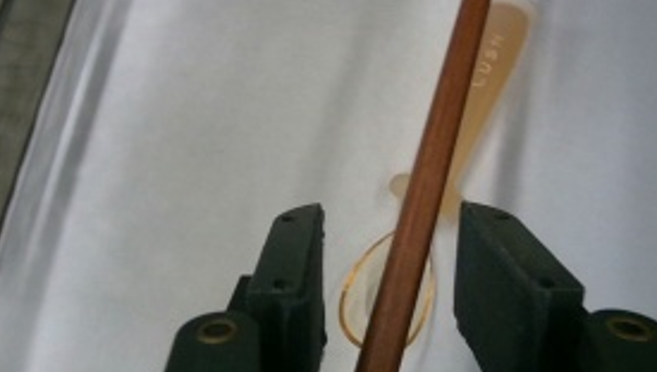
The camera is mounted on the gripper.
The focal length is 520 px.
Point to a chopstick, then give the depth in cm.
(428, 163), 10.4 cm
Give me the range from the camera to the translucent amber spoon located at (498, 56). Use cm. Digits only.
16.9
